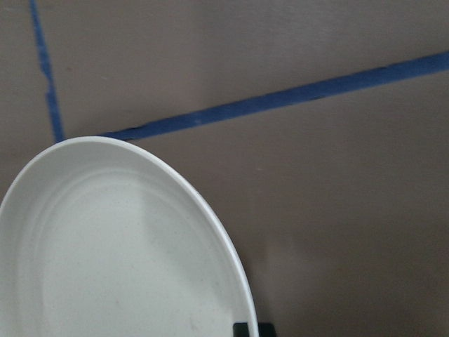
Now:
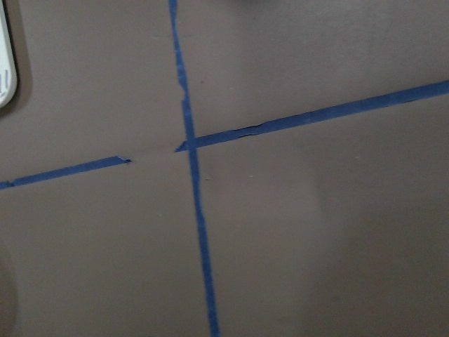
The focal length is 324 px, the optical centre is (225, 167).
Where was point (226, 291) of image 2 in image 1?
out of view
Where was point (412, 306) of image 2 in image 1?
out of view
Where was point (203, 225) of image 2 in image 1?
hidden
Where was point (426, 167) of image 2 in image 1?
out of view
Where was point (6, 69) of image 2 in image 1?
out of view
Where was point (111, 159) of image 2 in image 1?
hidden
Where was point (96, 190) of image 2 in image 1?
hidden
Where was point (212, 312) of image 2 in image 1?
out of view
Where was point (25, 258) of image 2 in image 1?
out of view
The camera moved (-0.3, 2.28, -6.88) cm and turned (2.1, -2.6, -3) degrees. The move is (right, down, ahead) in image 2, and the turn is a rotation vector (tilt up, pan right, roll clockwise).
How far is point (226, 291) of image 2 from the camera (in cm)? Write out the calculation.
Same point in image 1: out of view, so can't triangulate
Estimated depth ≈ 31.1 cm
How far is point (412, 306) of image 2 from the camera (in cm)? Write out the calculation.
Same point in image 1: out of view, so can't triangulate
Estimated depth ≈ 25.4 cm
